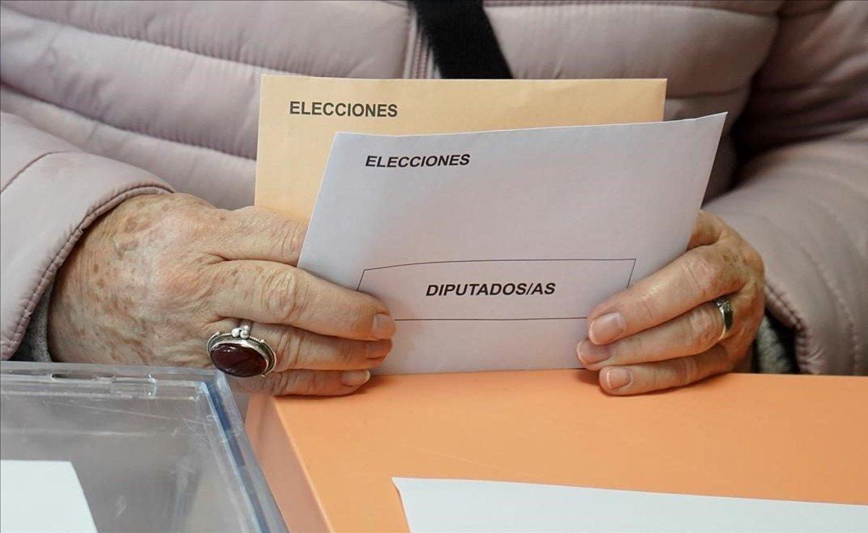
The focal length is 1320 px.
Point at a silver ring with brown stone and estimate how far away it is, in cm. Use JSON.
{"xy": [240, 352], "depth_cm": 53.1}
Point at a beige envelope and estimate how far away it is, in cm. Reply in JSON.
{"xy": [418, 113], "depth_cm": 53.5}
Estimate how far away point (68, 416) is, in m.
0.47
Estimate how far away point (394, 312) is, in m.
0.55
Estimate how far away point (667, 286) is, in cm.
57.3
